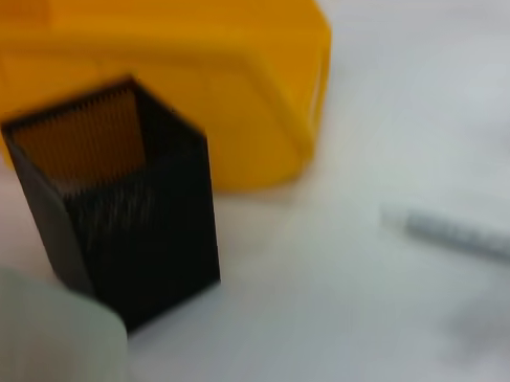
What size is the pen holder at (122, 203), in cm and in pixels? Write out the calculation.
Real span ≈ 12.2 cm
Edge pixels: (87, 92), (169, 309)
Span in the image = √((169 − 87)² + (309 − 92)²) = 232 px
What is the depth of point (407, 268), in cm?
37.4
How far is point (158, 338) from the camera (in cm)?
34.2
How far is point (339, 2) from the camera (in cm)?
64.4
